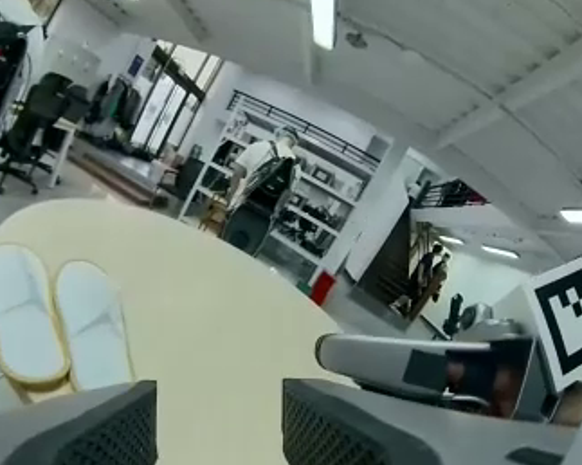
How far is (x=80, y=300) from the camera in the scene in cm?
29.8

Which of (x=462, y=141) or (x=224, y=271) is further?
(x=462, y=141)

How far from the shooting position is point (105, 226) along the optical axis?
0.603m

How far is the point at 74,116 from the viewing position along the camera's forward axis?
2.291 meters

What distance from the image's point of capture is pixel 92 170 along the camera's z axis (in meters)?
3.601

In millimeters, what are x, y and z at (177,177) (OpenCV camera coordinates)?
(-1643, -839, 3758)

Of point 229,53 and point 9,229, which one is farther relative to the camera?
point 229,53

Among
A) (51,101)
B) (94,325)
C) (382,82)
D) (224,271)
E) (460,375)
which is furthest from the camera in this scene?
(382,82)

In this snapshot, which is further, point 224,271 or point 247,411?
point 224,271

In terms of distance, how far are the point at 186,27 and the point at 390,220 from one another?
5019 mm

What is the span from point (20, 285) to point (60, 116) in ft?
8.634

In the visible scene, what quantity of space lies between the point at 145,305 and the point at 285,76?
430.7 centimetres

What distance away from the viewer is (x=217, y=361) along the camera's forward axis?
0.400 metres

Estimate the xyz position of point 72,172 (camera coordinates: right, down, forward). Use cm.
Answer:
(-307.2, -93.9, 309.9)

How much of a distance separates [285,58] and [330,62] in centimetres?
77.7

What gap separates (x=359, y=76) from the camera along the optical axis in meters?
3.366

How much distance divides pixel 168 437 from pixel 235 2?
3.921 meters

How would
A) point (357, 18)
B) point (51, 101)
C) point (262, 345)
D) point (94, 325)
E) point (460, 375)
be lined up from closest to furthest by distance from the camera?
point (460, 375), point (94, 325), point (262, 345), point (51, 101), point (357, 18)

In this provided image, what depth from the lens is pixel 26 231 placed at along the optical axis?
36.3 cm

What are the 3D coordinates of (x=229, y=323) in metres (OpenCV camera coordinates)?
(-0.123, 0.191, 0.541)

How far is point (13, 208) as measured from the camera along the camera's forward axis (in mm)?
1490

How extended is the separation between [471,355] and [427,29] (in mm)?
2772

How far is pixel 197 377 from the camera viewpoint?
33.9 cm
